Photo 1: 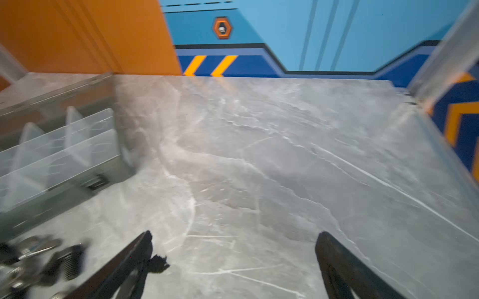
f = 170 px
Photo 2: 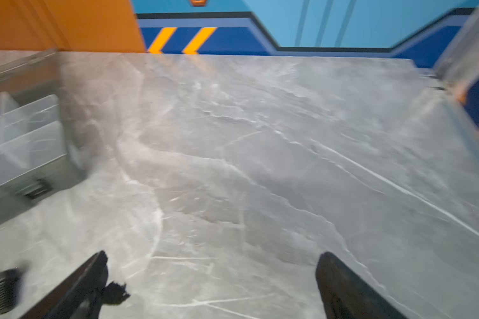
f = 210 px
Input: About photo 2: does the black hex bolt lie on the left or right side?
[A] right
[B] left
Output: [B] left
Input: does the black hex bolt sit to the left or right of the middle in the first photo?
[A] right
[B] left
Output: [B] left
